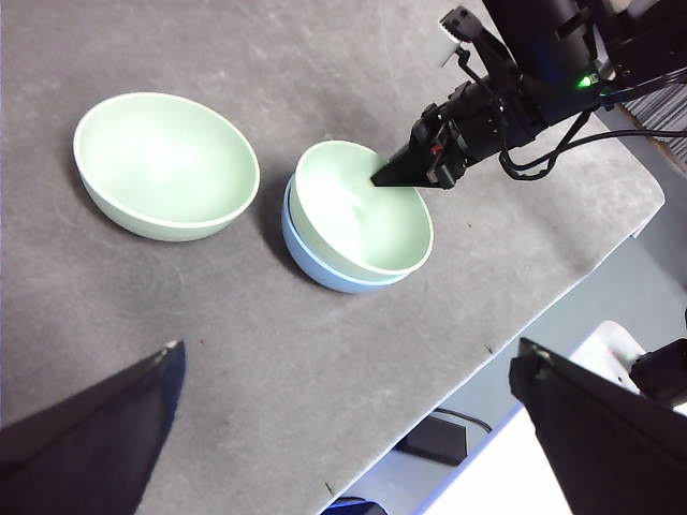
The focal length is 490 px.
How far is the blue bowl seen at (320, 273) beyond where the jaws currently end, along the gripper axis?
265 mm
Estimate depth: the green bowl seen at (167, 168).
428 mm
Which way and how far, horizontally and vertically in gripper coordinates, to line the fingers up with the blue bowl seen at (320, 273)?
left by 26 mm, down by 83 mm
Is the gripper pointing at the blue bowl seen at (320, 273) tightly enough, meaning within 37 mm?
no
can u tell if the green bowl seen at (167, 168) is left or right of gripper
left
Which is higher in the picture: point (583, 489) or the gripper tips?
the gripper tips
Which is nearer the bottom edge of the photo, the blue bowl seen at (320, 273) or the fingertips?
the fingertips
